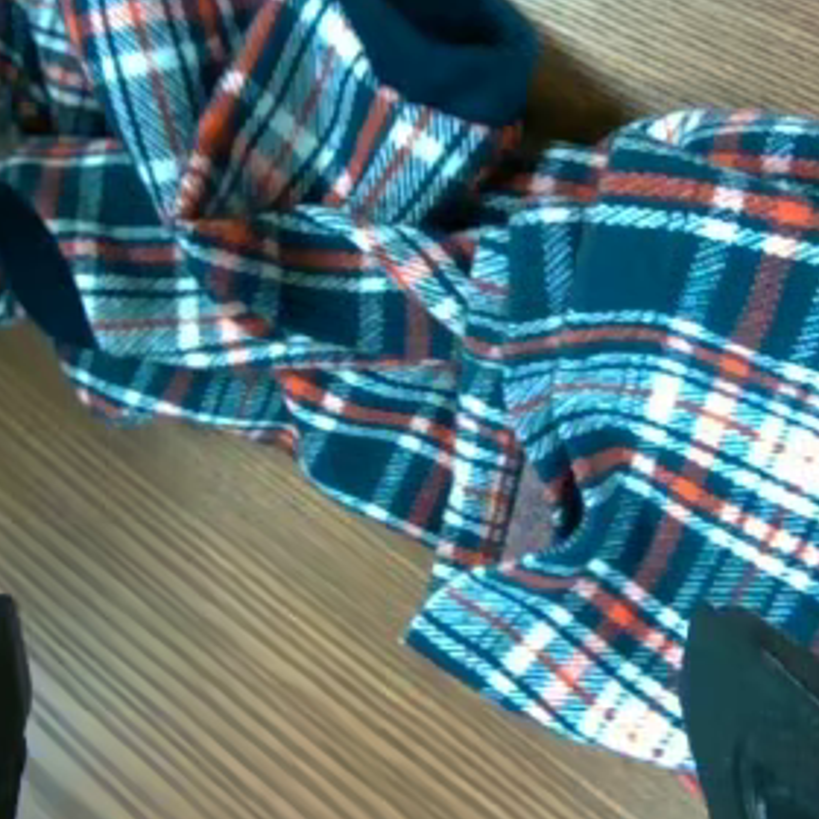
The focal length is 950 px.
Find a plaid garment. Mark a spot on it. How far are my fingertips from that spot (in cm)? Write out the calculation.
Where the fingertips would meet: pixel (375, 647), depth ≈ 9.5 cm
Plaid garment: pixel (525, 387), depth ≈ 22.9 cm
Forward = object depth - fingertip depth = 22.9 - 9.5 = 13.4 cm
Right of the fingertips ≈ 3.6 cm
Down from the fingertips ≈ -1.3 cm
Straight-line distance = √(forward² + right² + down²) = √(13.4² + 3.6² + (-1.3)²) = 13.9 cm
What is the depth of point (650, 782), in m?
0.260
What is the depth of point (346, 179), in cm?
23.2
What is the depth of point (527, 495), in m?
0.246
